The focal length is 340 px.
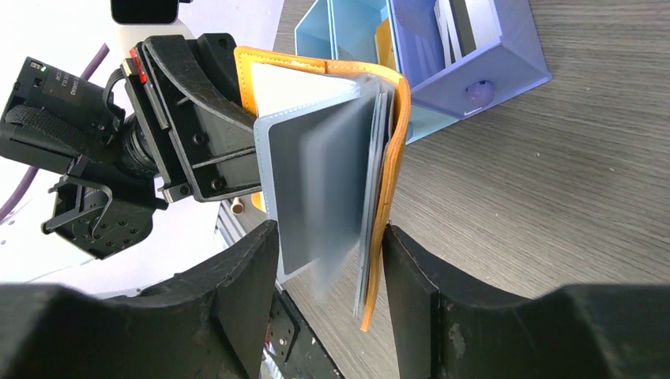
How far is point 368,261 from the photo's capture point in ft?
0.449

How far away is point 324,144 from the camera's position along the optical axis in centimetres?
11.7

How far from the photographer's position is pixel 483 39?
0.848 ft

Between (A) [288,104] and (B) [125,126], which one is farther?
(B) [125,126]

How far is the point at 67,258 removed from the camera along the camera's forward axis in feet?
0.976

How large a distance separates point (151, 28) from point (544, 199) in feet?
0.934

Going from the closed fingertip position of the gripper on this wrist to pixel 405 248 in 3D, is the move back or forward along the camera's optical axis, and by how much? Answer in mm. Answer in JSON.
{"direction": "back", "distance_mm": 40}

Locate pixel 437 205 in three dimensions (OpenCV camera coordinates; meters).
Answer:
(0.090, 0.014, 0.307)

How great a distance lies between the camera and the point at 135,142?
241mm

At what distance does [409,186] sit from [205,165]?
0.198 metres

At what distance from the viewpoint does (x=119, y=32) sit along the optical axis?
0.204 meters

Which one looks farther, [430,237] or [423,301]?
[430,237]

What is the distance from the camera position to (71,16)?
52.0 cm

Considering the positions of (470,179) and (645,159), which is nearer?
(645,159)

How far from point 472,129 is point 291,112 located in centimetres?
21.1

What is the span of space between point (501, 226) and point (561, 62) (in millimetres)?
121

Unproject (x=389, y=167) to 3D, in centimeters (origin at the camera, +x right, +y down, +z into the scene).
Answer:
(1.8, -0.8, 12.1)

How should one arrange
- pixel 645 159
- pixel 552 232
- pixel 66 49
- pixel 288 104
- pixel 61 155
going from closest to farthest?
pixel 288 104 → pixel 645 159 → pixel 552 232 → pixel 61 155 → pixel 66 49

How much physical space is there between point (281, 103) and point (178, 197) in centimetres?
9.5

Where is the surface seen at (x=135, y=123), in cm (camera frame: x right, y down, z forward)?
(-14.2, -4.7, 24.0)

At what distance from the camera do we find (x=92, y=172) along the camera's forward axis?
26.9 cm

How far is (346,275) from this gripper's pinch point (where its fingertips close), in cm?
26.7

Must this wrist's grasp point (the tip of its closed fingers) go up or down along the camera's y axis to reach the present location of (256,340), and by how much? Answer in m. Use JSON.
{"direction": "down", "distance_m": 0.030}

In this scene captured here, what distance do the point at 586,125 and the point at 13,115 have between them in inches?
14.31

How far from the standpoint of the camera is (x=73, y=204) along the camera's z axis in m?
0.290

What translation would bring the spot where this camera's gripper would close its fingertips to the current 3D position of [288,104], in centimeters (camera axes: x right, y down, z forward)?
(-2.0, -5.8, 1.2)

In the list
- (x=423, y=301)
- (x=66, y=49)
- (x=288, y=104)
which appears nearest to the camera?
(x=423, y=301)
